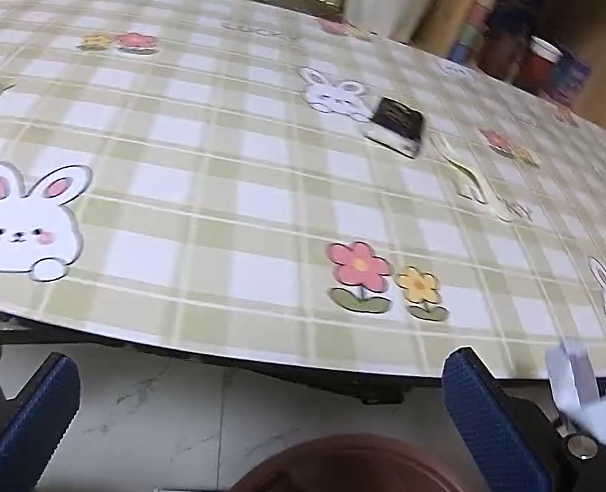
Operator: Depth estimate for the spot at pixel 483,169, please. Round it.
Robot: 17 inches.
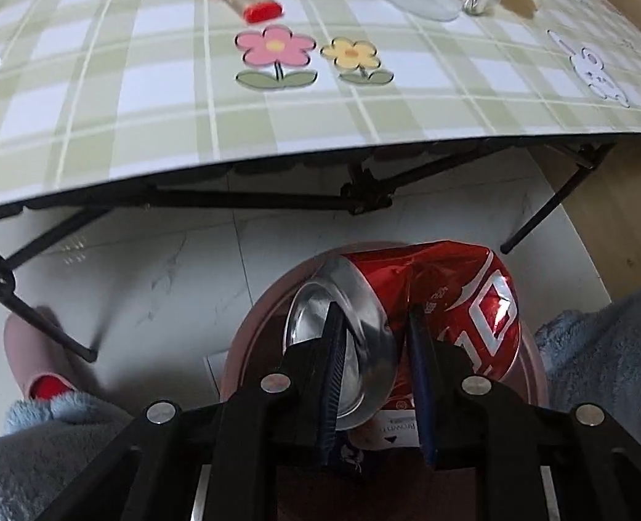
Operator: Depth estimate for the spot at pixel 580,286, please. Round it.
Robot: 29 inches.
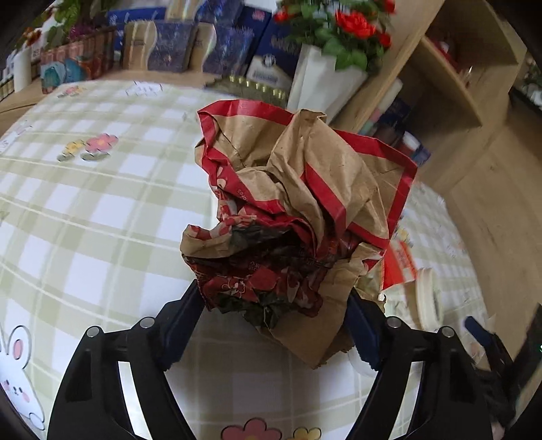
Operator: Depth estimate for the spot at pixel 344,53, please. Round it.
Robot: 10 inches.
